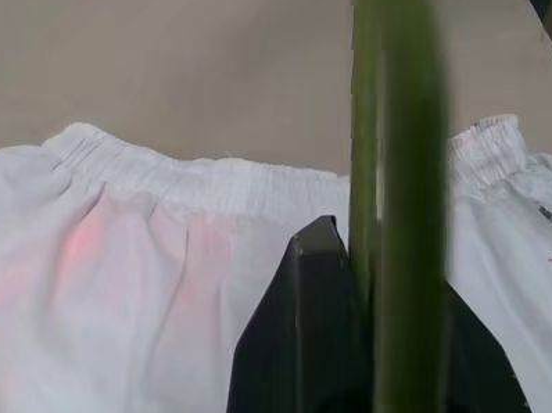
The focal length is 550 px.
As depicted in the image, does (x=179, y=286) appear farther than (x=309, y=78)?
No

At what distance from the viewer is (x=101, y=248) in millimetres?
235

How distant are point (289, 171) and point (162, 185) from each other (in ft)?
0.195

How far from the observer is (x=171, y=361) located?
7.99 inches

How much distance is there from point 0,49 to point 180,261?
0.195 metres

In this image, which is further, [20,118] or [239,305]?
[20,118]

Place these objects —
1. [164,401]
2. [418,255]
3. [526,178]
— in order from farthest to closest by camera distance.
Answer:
[526,178]
[164,401]
[418,255]

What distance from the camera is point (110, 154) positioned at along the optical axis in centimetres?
26.6

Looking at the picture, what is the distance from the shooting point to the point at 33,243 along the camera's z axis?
0.782 feet

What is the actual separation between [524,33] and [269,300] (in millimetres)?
332

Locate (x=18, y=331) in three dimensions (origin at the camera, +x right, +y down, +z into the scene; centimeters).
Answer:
(-10.1, 5.0, 21.8)

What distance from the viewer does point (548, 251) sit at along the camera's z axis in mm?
235

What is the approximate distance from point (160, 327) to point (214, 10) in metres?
0.222

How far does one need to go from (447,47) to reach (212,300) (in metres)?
0.220

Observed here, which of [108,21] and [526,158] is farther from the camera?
[108,21]

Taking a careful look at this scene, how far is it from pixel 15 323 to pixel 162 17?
0.211m

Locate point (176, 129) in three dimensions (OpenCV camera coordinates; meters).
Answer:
(-0.052, -0.040, 0.291)

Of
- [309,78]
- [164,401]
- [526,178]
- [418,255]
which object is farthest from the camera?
[309,78]

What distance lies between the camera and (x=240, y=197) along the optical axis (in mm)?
251

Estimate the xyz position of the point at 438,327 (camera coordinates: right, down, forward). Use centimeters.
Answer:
(2.1, 1.6, 7.2)

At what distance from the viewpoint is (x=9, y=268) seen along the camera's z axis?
233mm

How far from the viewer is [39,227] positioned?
0.242 metres

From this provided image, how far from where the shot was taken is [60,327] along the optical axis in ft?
0.710
